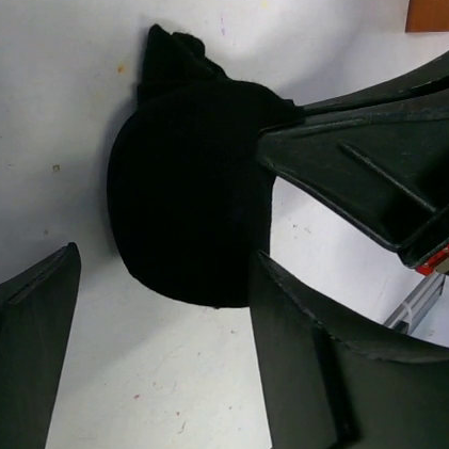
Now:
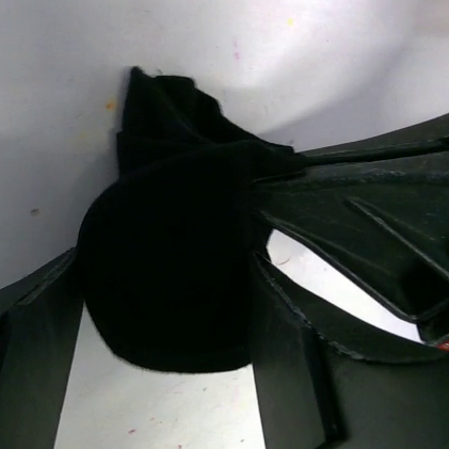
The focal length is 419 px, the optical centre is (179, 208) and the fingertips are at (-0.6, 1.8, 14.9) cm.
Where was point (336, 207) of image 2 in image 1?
[330, 151]
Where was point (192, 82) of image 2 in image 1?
[200, 42]
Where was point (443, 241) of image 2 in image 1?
[415, 177]
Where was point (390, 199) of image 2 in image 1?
[374, 142]
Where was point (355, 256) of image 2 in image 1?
[344, 199]
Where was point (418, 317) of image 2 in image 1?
[400, 245]
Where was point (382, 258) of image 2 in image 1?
[366, 199]
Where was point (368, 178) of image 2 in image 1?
[359, 121]
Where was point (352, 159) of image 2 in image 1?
[341, 108]
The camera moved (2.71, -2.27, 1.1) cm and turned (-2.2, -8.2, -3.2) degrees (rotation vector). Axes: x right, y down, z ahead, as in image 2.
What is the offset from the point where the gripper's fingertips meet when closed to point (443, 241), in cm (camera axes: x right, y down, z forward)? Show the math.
Match in image 1: (415, 177)
Lens distortion: small
Without the rotation = (415, 177) rotated by (2.2, 8.2, 3.2) degrees = (505, 173)
Disparity in y = 173 - 241 = -68 px
Pixels from centre = 173 - 208 = -35 px
Depth = (focal length × move down - pixels from centre × move ahead) / disparity = (419 × (-2.27) - (-35) × 1.1) / (-68) = (-951.13 - (-38.5)) / (-68) = -912.63 / (-68) = 13.4 cm
Right of the camera = (x - centre x) × depth / focal length = (443 - 179) × 13.4 / 419 = 8.4 cm
Down from the camera = (y - centre y) × depth / focal length = (241 - 208) × 13.4 / 419 = 1.1 cm
From the fingertips = (right, down, depth) - fingertips = (8.4, 1.1, 13.4) - (-0.6, 1.8, 14.9) = (9.0, -0.7, -1.5) cm
Between the fingers? no
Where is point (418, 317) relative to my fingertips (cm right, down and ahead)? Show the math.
Match in image 1: (400, 245)
Lens distortion: small
Without the rotation = (400, 245) rotated by (2.2, 8.2, 3.2) degrees = (480, 247)
Disparity in y = 247 - 317 = -70 px
Pixels from centre = 247 - 208 = 39 px
Depth = (focal length × move down - pixels from centre × move ahead) / disparity = (419 × (-2.27) - 39 × 1.1) / (-70) = (-951.13 - 42.9) / (-70) = -994.03 / (-70) = 14.2 cm
Right of the camera = (x - centre x) × depth / focal length = (418 - 179) × 14.2 / 419 = 8.1 cm
Down from the camera = (y - centre y) × depth / focal length = (317 - 208) × 14.2 / 419 = 3.7 cm
From the fingertips = (right, down, depth) - fingertips = (8.1, 3.7, 14.2) - (-0.6, 1.8, 14.9) = (8.7, 1.9, -0.7) cm
Between the fingers? no
